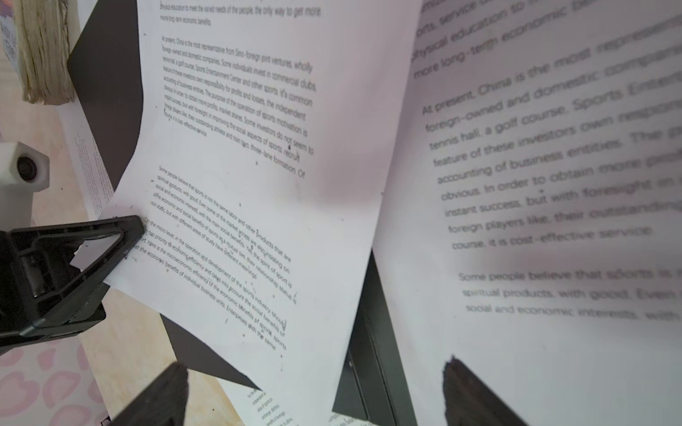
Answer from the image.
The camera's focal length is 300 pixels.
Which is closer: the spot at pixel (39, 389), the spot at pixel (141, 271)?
The spot at pixel (141, 271)

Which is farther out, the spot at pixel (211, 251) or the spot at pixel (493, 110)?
The spot at pixel (211, 251)

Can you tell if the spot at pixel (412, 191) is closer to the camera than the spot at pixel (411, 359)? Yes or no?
Yes

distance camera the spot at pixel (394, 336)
Approx. 151 mm

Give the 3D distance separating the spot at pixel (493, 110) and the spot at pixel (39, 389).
Approx. 875 mm

